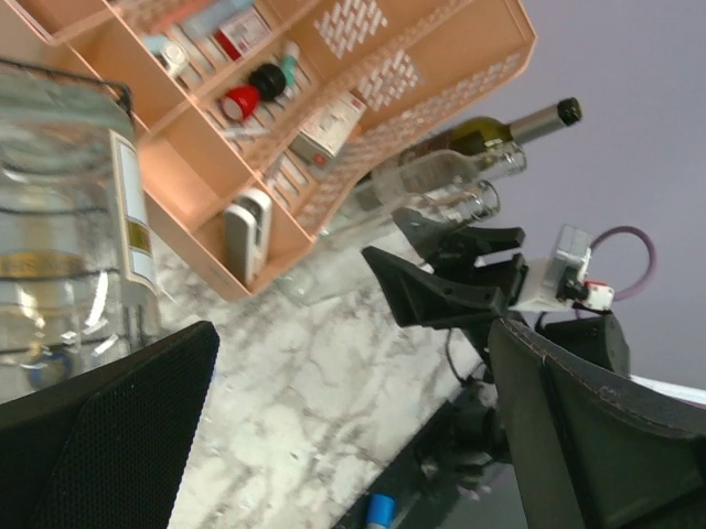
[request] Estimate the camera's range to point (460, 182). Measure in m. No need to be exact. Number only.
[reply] 0.46
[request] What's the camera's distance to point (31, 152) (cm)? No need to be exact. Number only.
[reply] 23
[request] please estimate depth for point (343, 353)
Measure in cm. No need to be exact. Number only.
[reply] 58
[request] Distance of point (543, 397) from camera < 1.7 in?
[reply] no
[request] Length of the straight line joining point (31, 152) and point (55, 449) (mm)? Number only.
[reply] 201
